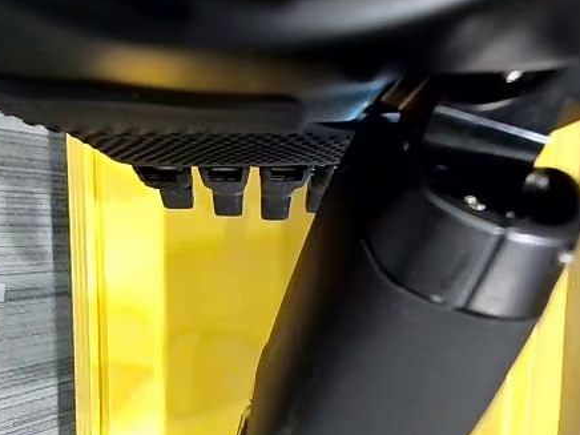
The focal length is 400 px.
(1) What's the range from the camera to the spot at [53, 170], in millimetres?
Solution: The depth is 577 mm.
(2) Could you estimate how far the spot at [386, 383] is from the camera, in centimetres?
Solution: It's roughly 6.5 cm from the lens.
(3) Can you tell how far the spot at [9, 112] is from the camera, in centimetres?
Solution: 6.4 cm, roughly.
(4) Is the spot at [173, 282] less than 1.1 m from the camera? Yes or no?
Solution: Yes.
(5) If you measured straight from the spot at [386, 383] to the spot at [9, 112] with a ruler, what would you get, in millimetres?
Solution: ~76 mm
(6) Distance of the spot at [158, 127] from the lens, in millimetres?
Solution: Somewhere near 73 mm.
